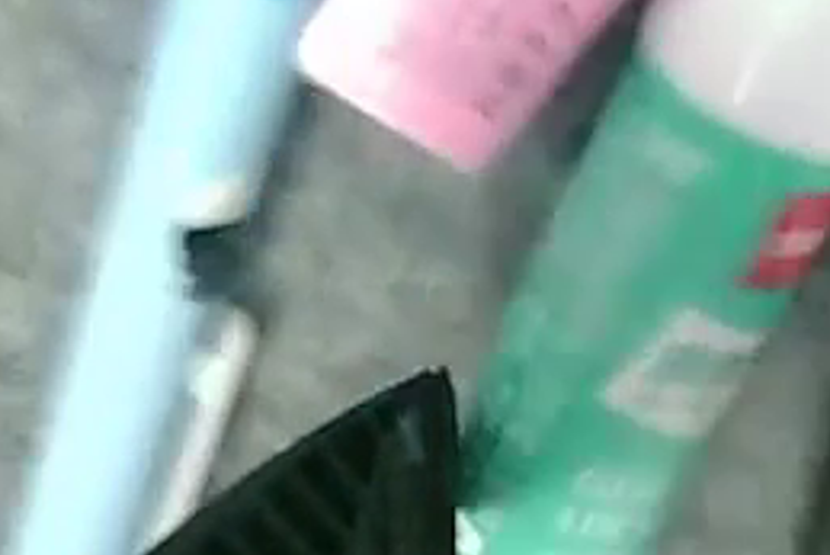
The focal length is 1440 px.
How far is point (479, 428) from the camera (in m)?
0.142
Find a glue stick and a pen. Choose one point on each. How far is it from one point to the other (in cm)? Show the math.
Glue stick: pixel (764, 104), depth ≈ 11.6 cm
Pen: pixel (139, 296), depth ≈ 14.0 cm
Difference across the image ≈ 6.0 cm
Depth difference = 14.0 - 11.6 = 2.4 cm
Distance = sqrt(difference across the image^2 + depth difference^2) = sqrt(6.0^2 + 2.4^2) = 6.5 cm
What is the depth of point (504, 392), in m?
0.138
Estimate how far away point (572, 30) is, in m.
0.121
